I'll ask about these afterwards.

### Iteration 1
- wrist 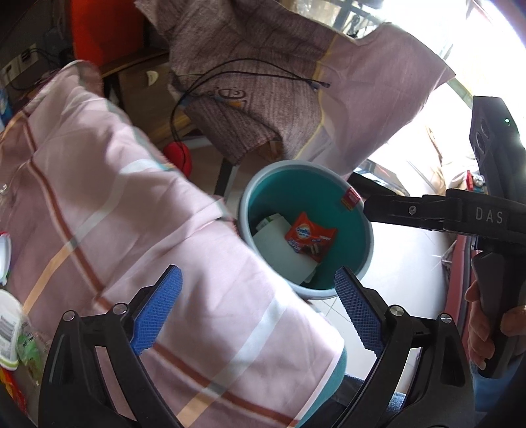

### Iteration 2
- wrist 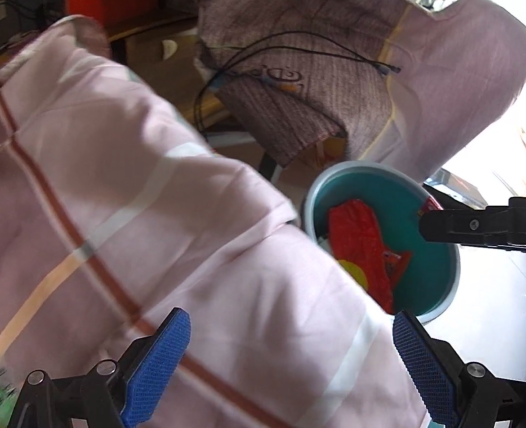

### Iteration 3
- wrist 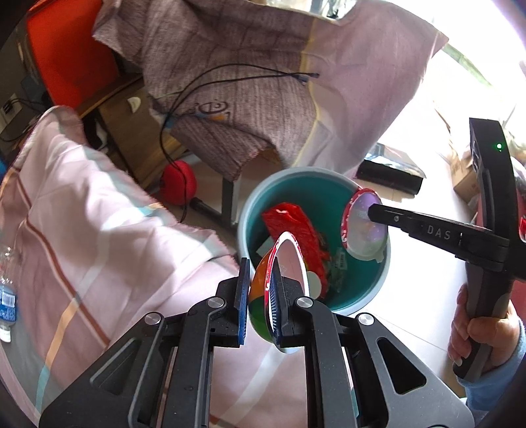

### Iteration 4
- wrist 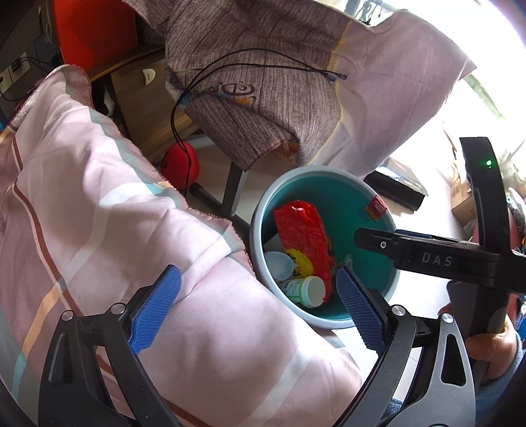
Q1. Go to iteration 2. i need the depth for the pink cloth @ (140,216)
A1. about 197 mm

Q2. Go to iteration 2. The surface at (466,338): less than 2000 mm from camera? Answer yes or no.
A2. yes

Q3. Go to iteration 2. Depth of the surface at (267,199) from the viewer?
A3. about 198 mm

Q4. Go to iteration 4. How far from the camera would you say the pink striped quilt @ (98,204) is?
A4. about 121 mm

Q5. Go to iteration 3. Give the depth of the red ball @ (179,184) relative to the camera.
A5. about 656 mm

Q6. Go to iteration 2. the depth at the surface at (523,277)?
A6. about 871 mm

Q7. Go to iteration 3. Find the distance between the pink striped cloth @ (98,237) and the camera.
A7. about 154 mm

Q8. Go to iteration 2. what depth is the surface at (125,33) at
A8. about 385 mm

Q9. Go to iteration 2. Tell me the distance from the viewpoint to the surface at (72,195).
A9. about 199 mm

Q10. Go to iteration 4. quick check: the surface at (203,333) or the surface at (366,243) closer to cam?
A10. the surface at (203,333)

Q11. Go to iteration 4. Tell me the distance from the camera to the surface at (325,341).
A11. about 152 mm

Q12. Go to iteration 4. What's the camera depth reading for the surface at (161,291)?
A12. about 88 mm

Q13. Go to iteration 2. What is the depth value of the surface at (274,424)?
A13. about 132 mm

